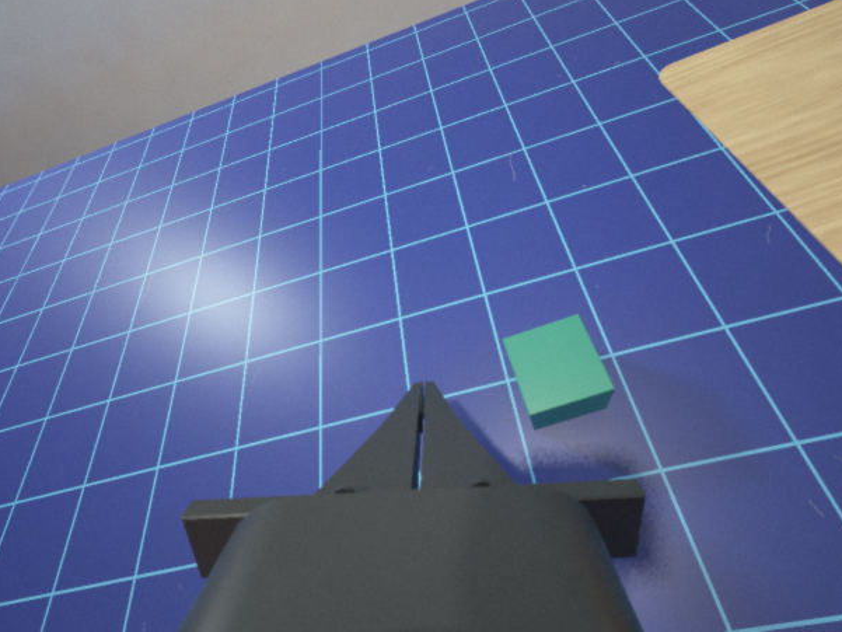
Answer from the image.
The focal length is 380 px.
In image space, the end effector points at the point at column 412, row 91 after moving up.
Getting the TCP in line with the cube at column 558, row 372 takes 2.3 inches right and 0.3 inches up.
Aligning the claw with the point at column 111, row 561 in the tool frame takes 7.1 inches left and 4.7 inches down.
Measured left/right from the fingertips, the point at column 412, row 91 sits 0.7 inches left.
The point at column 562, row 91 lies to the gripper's right.
